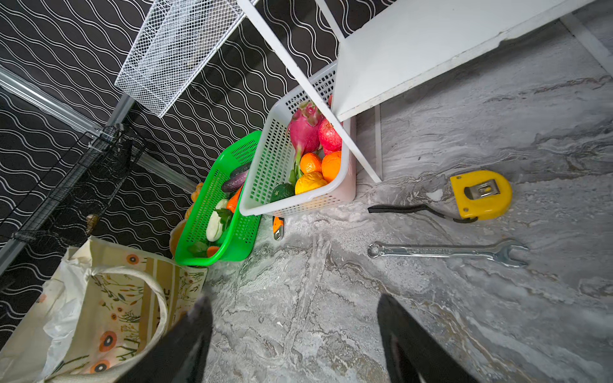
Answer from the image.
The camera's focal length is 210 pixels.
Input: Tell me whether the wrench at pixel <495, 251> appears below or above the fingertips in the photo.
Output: The wrench at pixel <495, 251> appears above the fingertips in the photo.
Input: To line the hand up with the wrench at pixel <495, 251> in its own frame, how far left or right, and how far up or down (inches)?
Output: Go 9.1 inches to the right and 3.4 inches down.
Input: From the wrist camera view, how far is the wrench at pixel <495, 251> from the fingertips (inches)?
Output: About 10.8 inches straight-line.
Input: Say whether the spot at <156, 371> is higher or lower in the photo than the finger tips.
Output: In the photo, the spot at <156, 371> appears lower than the finger tips.
